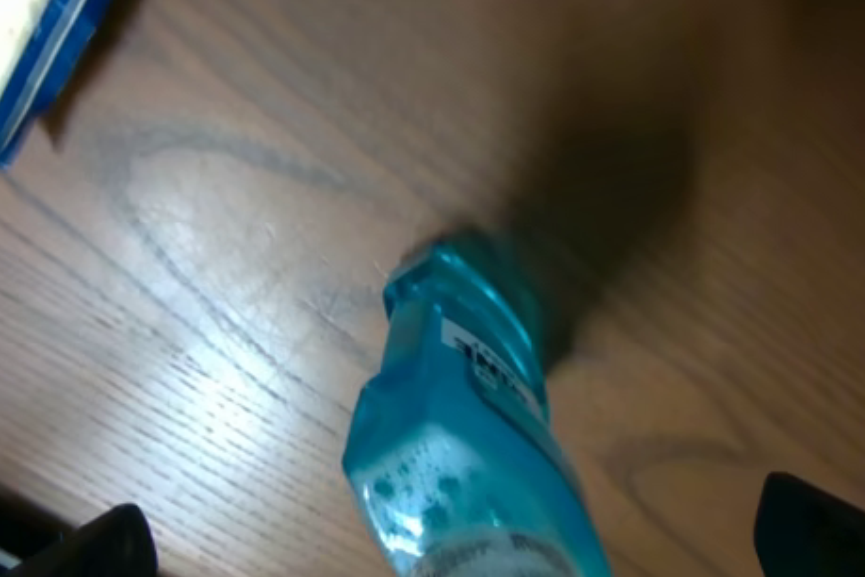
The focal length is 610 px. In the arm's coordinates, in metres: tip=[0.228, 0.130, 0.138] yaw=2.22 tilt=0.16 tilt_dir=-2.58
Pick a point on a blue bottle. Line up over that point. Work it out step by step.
Blue bottle: at (460, 474)
Going straight down, the gripper lands at: (433, 494)
Gap right in the image ≈ 0.005 m
Gap up in the image ≈ 0.003 m
Image right, in the arm's axes = (cos(yaw), sin(yaw)) = (cos(2.22), sin(2.22)) = (-0.605, 0.797)
Image up, in the arm's axes = (-sin(yaw), cos(yaw)) = (-0.797, -0.605)
Move = gap right × image right + gap up × image up = 0.005 × (-0.605, 0.797) + 0.003 × (-0.797, -0.605) = (-0.005, 0.002) m
New position = tip + move = (0.228, 0.130) + (-0.005, 0.002) = (0.223, 0.132) m
Length of the move = √((-0.005)² + 0.002²) = 0.005 m
Already lined up (within 0.02 m)? 0.005 < 0.02, so yes
